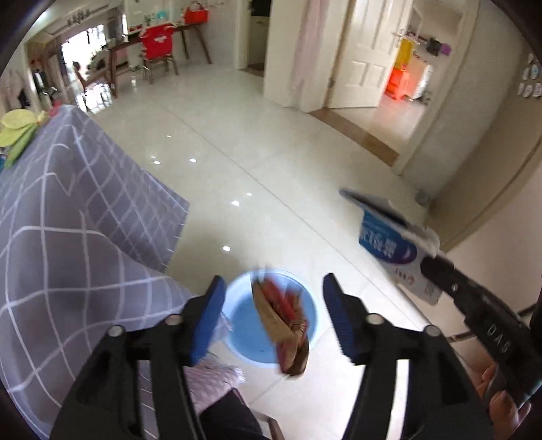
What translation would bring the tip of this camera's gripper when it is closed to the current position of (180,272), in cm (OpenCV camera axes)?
(-33.3, 13.5, 55.9)

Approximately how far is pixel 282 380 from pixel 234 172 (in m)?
0.89

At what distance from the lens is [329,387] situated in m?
0.53

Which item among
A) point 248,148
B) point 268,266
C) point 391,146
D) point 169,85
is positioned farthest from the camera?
point 169,85

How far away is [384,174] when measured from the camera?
3.602ft

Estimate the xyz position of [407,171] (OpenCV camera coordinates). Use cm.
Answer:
(82.3, -33.5, 105.9)

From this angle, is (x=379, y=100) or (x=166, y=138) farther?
(x=379, y=100)

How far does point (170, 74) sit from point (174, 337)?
9.627ft

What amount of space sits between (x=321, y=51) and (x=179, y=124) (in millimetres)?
1078

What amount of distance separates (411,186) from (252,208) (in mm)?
994

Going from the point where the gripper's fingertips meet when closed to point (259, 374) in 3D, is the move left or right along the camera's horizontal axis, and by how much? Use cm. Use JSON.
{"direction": "left", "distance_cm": 4.3}

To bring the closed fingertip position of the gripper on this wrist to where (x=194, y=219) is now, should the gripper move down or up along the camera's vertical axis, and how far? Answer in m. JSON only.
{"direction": "up", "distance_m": 0.060}

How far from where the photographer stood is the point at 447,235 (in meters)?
0.59

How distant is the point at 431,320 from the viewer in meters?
0.62

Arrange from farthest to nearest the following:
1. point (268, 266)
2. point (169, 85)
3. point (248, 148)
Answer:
point (169, 85), point (248, 148), point (268, 266)

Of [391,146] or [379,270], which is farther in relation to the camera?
[391,146]

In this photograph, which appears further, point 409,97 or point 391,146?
point 409,97

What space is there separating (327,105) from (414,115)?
1.45m

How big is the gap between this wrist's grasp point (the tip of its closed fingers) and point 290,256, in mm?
646

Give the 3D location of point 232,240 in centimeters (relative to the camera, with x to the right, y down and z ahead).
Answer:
(-15.1, 5.6, 77.9)

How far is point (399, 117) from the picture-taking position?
1694 millimetres

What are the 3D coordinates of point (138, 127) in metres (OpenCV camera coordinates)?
(-0.976, -0.715, 1.164)

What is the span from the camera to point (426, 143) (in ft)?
2.80

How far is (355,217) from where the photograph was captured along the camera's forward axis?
35.26 inches

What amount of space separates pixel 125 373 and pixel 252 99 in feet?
5.78

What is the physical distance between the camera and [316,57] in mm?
1013

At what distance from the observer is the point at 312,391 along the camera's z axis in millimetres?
522
